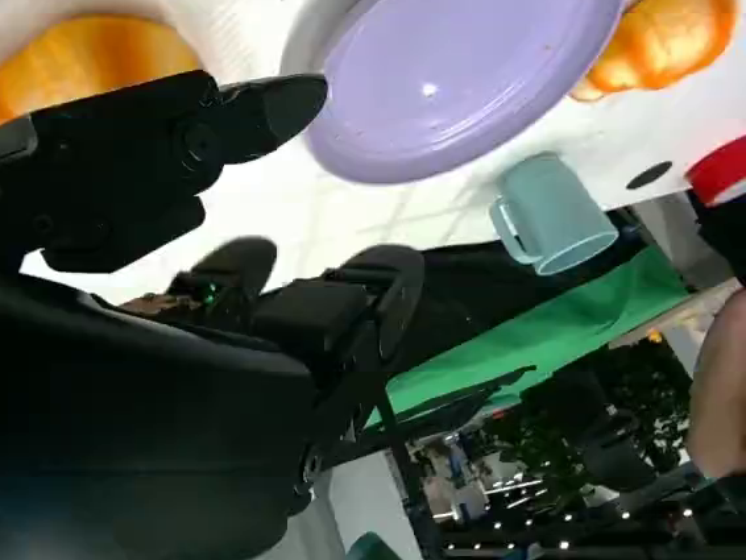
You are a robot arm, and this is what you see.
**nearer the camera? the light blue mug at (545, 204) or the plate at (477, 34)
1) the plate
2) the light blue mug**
1

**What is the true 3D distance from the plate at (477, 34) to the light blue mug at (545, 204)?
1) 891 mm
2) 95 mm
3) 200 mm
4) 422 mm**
3

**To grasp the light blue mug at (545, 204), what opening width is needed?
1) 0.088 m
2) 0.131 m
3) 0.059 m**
1

